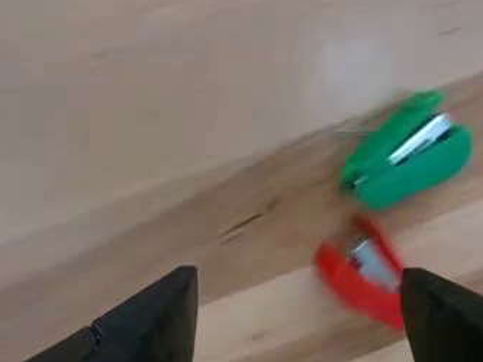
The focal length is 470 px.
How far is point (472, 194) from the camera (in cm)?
16.7
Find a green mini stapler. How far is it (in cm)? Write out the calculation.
Position in the image: (412, 155)
Opposite edges: (359, 198), (450, 121)
Size in pixels = √((450 − 359)² + (198 − 121)²) = 119 px
Physical size ≈ 3.6 cm
Depth = focal length × physical size / size in pixels = 470 × 3.6 / 119 = 14.2 cm
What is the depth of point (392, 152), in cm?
14.1
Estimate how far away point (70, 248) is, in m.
0.147
